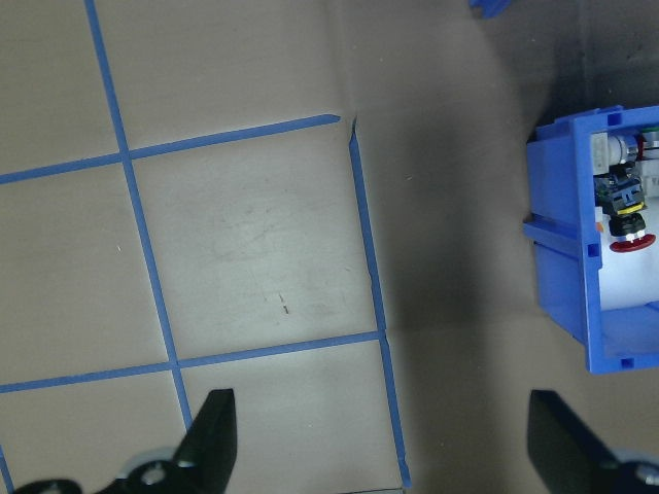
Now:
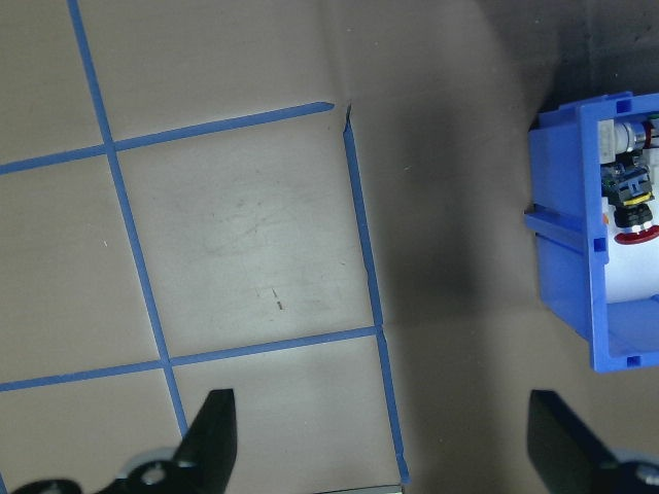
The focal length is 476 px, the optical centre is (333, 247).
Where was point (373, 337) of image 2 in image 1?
[376, 341]
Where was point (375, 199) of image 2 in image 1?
[379, 207]
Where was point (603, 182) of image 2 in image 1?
[598, 192]
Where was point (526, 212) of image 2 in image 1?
[525, 221]
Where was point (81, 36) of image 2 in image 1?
[101, 50]
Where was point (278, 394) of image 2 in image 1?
[283, 397]
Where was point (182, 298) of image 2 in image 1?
[192, 302]
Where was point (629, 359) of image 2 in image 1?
[623, 361]
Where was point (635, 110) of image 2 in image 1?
[626, 123]
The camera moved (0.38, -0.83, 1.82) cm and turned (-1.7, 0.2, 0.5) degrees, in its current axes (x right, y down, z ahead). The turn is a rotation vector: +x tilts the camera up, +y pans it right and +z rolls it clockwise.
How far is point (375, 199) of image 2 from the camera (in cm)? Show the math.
Match in image 1: (379, 207)
Lens distortion: small
Without the rotation = (379, 207) rotated by (1.7, -0.2, -0.5) degrees = (377, 192)
Shift in y = 192 − 199 = -7 px, too small to triangulate
Estimated depth ≈ 48.3 cm
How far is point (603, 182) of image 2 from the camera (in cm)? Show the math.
Match in image 1: (598, 192)
Lens distortion: small
Without the rotation = (598, 192) rotated by (1.7, -0.2, -0.5) degrees = (596, 175)
Shift in x = 596 − 603 = -7 px, too small to triangulate
Estimated depth ≈ 42.4 cm
